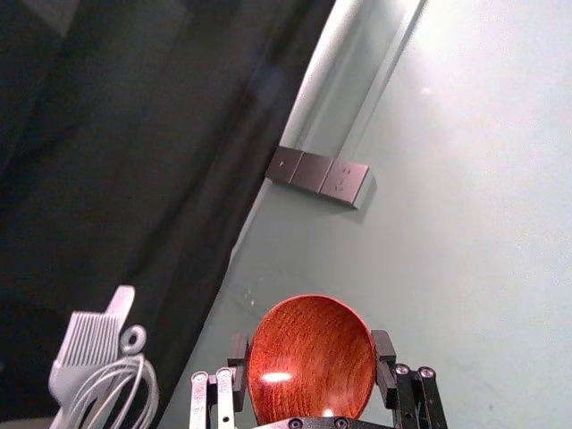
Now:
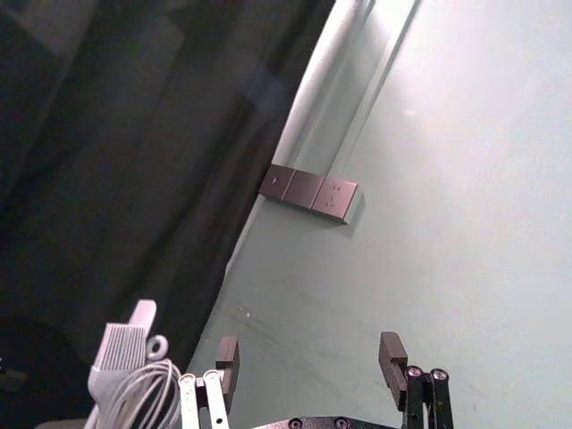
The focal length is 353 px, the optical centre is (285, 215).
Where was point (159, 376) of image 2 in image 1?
[128, 374]
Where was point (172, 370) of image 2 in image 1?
[144, 367]
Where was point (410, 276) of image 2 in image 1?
[423, 265]
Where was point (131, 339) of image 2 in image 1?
[101, 330]
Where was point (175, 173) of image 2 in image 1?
[177, 155]
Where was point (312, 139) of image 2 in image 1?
[321, 120]
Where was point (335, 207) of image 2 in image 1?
[344, 191]
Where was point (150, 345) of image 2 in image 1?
[126, 337]
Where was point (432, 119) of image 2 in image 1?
[450, 97]
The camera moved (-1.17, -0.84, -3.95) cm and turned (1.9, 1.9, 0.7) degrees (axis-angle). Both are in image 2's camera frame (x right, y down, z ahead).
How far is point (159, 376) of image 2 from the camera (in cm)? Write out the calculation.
Match in image 1: (128, 374)
Lens distortion: small
With the camera's turn undone = (128, 374) rotated by (-1.9, -1.9, -0.7) degrees = (113, 393)
Parallax in x = 113 − 159 = -46 px
Pixels from centre = 113 − 285 = -172 px
Depth = (focal length × move right − pixels from centre × move ahead) / parallax = (353 × (-1.17) − (-172) × (-3.95)) / (-46) = (-413.01 − 679.4) / (-46) = -1092.41 / (-46) = 23.7 cm
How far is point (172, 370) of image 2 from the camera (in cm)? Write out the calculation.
Match in image 1: (144, 367)
Lens distortion: small
With the camera's turn undone = (144, 367) rotated by (-1.9, -1.9, -0.7) degrees = (130, 385)
Parallax in x = 130 − 172 = -42 px
Pixels from centre = 130 − 285 = -155 px
Depth = (focal length × move right − pixels from centre × move ahead) / parallax = (353 × (-1.17) − (-155) × (-3.95)) / (-42) = (-413.01 − 612.25) / (-42) = -1025.26 / (-42) = 24.4 cm
